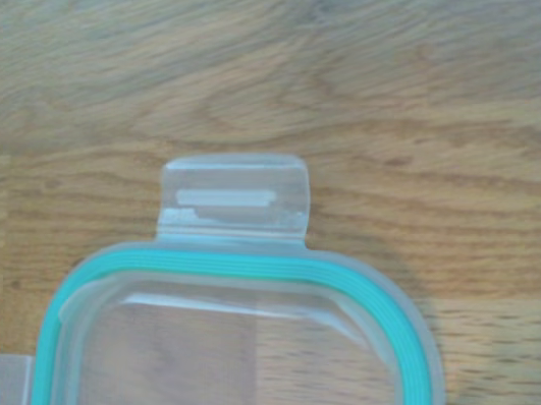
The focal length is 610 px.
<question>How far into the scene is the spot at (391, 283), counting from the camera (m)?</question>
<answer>Roughly 0.160 m from the viewpoint.</answer>
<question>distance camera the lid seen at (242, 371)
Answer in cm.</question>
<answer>Somewhere near 17.4 cm.</answer>
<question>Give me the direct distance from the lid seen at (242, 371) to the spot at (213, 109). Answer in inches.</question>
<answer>It's about 3.2 in.</answer>
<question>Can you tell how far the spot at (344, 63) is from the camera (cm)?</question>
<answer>Around 17.5 cm.</answer>
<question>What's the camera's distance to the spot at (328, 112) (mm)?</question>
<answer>175 mm.</answer>
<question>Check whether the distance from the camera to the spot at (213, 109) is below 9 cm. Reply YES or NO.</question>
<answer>NO.</answer>
